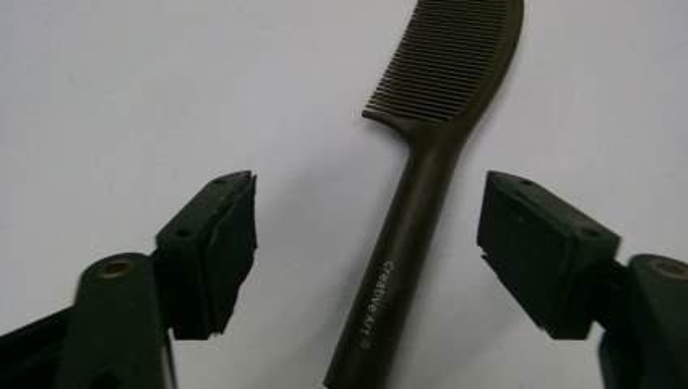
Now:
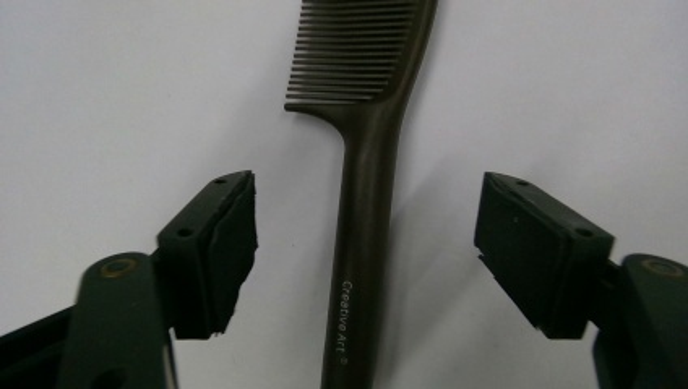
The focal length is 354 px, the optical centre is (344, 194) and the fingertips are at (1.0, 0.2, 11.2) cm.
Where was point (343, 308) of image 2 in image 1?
[378, 288]
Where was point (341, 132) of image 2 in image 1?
[409, 142]
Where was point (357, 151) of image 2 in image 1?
[420, 160]
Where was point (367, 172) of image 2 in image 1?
[425, 179]
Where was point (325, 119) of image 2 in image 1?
[396, 130]
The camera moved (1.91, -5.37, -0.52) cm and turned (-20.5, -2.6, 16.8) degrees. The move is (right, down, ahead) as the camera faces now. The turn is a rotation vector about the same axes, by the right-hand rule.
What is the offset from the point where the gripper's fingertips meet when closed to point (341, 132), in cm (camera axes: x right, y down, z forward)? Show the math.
Match in image 1: (409, 142)
Lens distortion: small
With the camera's turn undone = (409, 142) rotated by (20.5, 2.6, -16.8) degrees = (395, -23)
Disparity in y = -23 - 132 = -155 px
Pixels from centre = -23 - 194 = -217 px
Depth = (focal length × move down - pixels from centre × move ahead) / disparity = (354 × (-5.37) - (-217) × (-0.52)) / (-155) = (-1900.98 - 112.84) / (-155) = -2013.82 / (-155) = 13.0 cm
Right of the camera = (x - centre x) × depth / focal length = (341 - 344) × 13.0 / 354 = -0.1 cm
Down from the camera = (y - centre y) × depth / focal length = (132 - 194) × 13.0 / 354 = -2.3 cm
From the fingertips = (right, down, depth) - fingertips = (-0.1, -2.3, 13.0) - (1.0, 0.2, 11.2) = (-1.1, -2.5, 1.8) cm
Would the fingertips close on that exact spot? no
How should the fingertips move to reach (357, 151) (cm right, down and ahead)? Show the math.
Match in image 1: (420, 160)
Lens distortion: small
With the camera's turn undone = (420, 160) rotated by (20.5, 2.6, -16.8) degrees = (412, -5)
Disparity in y = -5 - 151 = -156 px
Pixels from centre = -5 - 194 = -199 px
Depth = (focal length × move down - pixels from centre × move ahead) / disparity = (354 × (-5.37) - (-199) × (-0.52)) / (-156) = (-1900.98 - 103.48) / (-156) = -2004.46 / (-156) = 12.8 cm
Right of the camera = (x - centre x) × depth / focal length = (357 - 344) × 12.8 / 354 = 0.5 cm
Down from the camera = (y - centre y) × depth / focal length = (151 - 194) × 12.8 / 354 = -1.6 cm
From the fingertips = (right, down, depth) - fingertips = (0.5, -1.6, 12.8) - (1.0, 0.2, 11.2) = (-0.5, -1.8, 1.6) cm
Would the fingertips close on that exact spot? no
